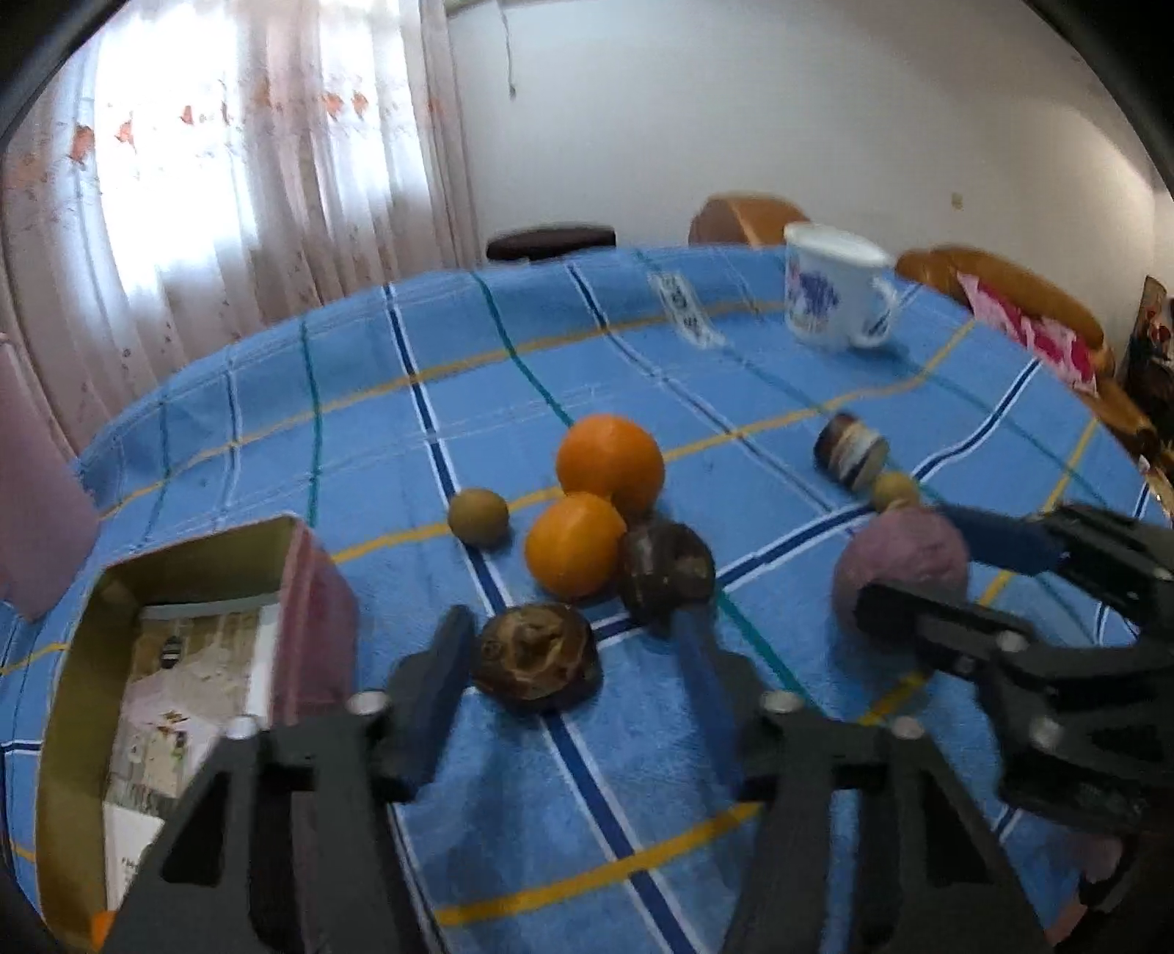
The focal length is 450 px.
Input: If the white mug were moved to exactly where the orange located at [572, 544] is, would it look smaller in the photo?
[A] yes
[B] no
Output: [B] no
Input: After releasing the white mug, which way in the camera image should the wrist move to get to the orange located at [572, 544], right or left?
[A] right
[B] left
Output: [B] left
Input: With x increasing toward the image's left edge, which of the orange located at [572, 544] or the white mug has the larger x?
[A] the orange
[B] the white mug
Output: [A] the orange
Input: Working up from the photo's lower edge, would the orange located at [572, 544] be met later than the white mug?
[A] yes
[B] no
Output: [B] no
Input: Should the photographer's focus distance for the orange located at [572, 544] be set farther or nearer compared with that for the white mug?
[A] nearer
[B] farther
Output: [A] nearer
